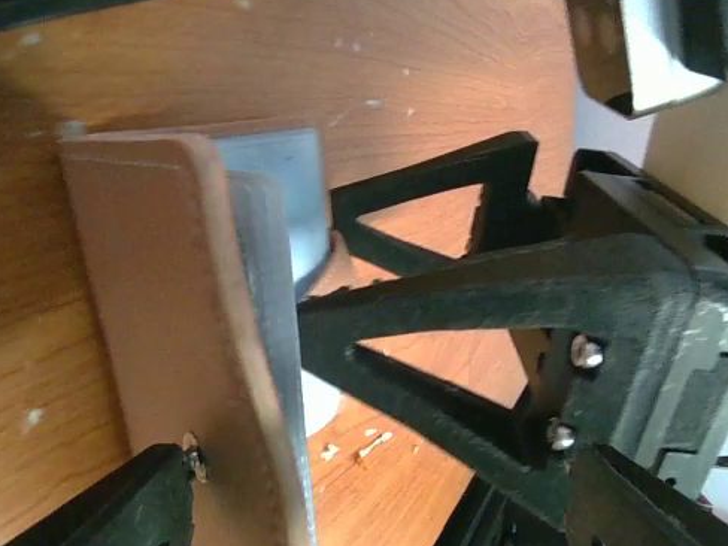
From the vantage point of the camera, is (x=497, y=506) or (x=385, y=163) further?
(x=497, y=506)

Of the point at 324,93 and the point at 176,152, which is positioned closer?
the point at 176,152

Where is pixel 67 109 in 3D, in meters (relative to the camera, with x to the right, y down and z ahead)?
(-0.062, -0.034, 0.121)

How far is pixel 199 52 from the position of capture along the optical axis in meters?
0.151

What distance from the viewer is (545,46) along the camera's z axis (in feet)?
1.593

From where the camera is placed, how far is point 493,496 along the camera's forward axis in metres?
0.459

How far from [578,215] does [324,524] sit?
0.155 meters

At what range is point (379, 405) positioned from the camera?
0.134 m

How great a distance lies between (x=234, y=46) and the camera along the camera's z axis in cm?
16.3

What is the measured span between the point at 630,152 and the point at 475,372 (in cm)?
39.1

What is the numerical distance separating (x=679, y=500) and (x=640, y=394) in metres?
0.047

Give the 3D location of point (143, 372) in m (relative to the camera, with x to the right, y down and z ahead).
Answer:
(-0.044, 0.020, 0.116)

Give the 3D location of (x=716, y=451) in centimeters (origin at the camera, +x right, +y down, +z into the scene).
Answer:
(7.9, 4.0, 12.9)

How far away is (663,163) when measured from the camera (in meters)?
0.163

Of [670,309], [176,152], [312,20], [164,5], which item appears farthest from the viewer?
[312,20]

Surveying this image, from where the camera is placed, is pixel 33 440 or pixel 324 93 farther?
pixel 324 93

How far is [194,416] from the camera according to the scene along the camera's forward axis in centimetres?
10.5

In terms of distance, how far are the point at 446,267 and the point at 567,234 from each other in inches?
2.31

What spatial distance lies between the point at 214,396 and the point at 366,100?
0.161 meters

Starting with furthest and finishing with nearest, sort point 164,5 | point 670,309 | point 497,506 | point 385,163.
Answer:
point 497,506
point 385,163
point 164,5
point 670,309

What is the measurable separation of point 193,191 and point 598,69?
0.114 meters

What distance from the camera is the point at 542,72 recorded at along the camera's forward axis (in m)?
0.483

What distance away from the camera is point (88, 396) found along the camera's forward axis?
132mm
